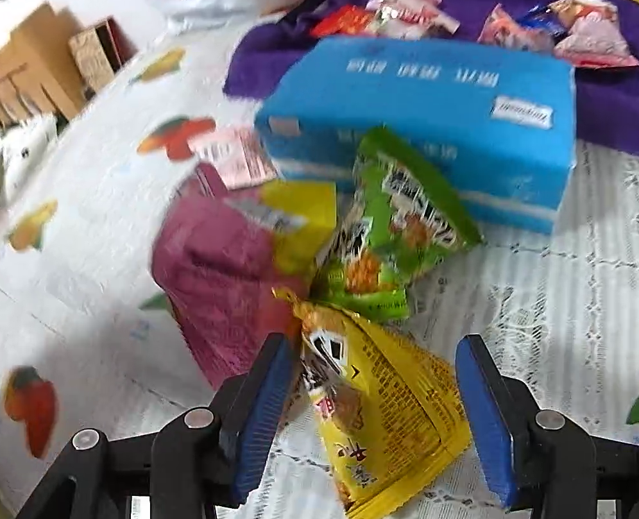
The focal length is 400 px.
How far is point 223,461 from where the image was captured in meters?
0.071

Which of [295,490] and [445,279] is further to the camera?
[445,279]

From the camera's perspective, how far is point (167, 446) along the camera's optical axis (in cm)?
7.0

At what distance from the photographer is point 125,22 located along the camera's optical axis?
66.9cm

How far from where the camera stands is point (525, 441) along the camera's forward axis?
6.6 cm

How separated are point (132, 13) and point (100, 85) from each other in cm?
20.8

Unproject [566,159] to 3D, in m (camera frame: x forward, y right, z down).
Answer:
(0.130, 0.096, -0.039)

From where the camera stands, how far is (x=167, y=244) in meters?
0.146

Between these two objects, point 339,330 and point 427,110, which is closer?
point 339,330

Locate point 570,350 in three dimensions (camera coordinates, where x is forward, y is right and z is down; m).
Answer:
(0.141, 0.106, 0.041)

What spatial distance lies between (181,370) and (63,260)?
165mm

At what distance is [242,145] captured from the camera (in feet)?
0.810

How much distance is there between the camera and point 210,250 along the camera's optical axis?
14.4 cm

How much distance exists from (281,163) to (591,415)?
0.200 metres

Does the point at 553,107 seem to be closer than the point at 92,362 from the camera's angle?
Yes

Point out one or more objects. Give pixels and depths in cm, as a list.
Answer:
- green packet (399, 229): 14.2 cm
- blue box (418, 127): 15.7 cm
- yellow snack packet (386, 409): 11.7 cm
- magenta packet (219, 268): 14.4 cm

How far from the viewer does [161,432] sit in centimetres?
7.4

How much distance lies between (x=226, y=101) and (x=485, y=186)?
24.4 cm
